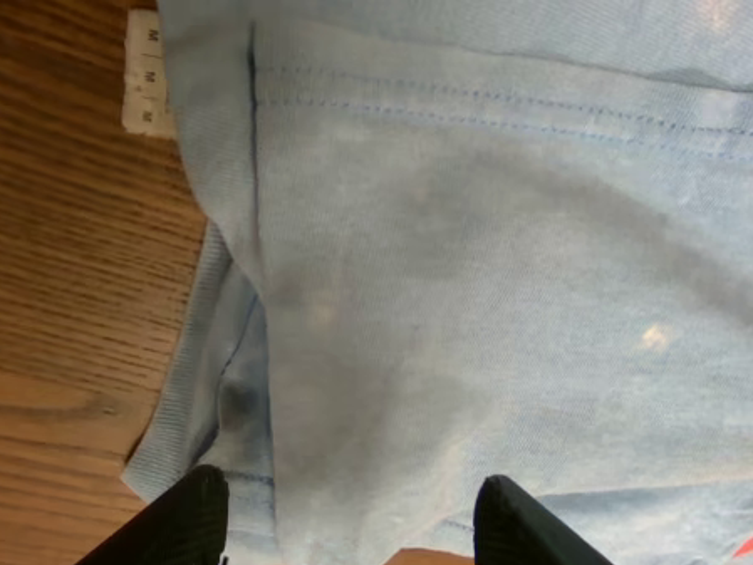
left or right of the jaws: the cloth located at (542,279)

right

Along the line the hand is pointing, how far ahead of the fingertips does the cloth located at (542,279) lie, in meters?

0.065m

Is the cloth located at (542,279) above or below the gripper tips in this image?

above

